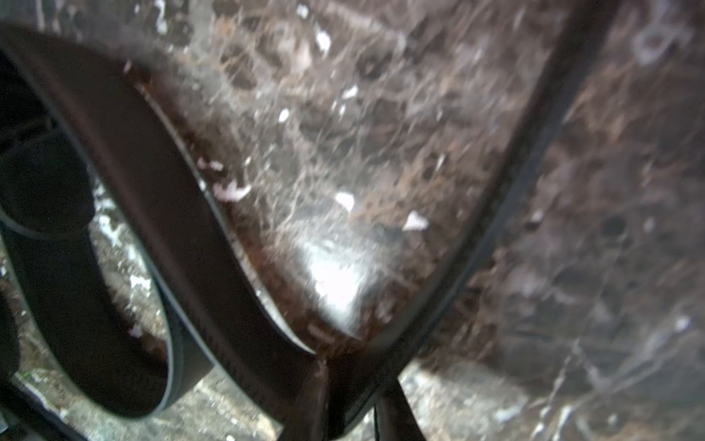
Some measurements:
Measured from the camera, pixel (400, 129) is 8.5 cm away.
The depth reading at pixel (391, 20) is 7.8 cm.
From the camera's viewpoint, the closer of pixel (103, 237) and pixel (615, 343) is pixel (615, 343).
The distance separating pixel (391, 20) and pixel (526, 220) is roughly 7.3 cm.
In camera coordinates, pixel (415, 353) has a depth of 8.5 cm.
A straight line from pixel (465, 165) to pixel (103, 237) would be 19.6 cm long.
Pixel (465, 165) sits 8.1 cm from the camera.
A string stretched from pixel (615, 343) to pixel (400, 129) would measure 9.5 cm.
